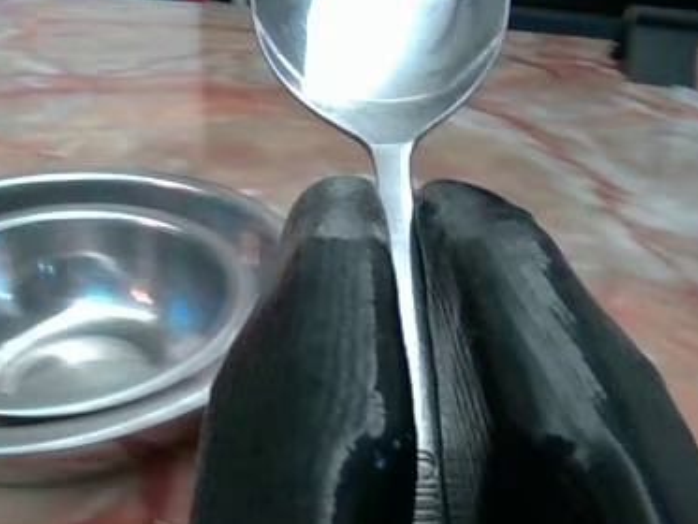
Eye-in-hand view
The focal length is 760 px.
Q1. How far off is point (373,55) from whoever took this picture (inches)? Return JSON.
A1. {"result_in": 4.7}

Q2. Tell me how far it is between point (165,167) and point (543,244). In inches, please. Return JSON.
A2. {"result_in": 14.5}

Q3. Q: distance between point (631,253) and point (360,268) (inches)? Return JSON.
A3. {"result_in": 13.1}

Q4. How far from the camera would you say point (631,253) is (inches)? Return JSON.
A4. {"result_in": 14.8}

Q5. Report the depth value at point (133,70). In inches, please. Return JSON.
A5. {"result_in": 23.5}

